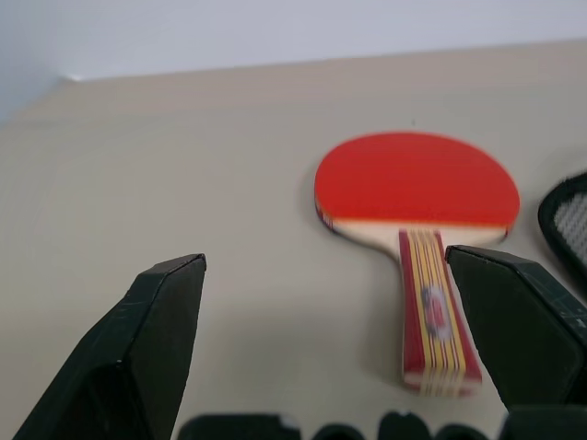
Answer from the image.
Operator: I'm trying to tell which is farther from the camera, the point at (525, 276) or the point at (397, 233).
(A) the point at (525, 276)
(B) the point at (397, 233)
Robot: B
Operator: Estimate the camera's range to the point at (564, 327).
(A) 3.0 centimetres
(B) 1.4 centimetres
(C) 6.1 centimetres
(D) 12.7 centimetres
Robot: C
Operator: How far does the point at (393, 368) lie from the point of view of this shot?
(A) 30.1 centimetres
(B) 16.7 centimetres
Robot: B
